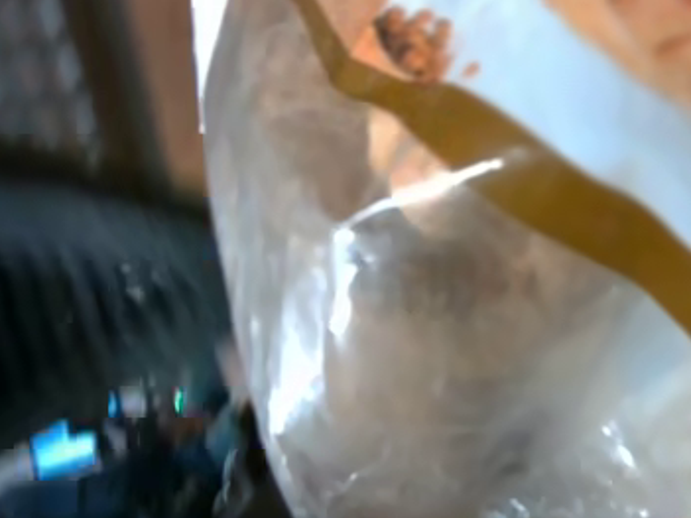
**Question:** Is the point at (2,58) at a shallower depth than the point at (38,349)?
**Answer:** no

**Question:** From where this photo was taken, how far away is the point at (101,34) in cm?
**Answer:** About 48.4cm from the camera.

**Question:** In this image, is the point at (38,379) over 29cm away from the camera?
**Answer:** no

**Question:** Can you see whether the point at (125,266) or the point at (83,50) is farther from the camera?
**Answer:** Probably the point at (83,50).

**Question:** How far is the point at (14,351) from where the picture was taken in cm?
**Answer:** The camera is 11.4cm from the point at (14,351).

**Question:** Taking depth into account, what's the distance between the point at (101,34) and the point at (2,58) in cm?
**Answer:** About 6.4cm.

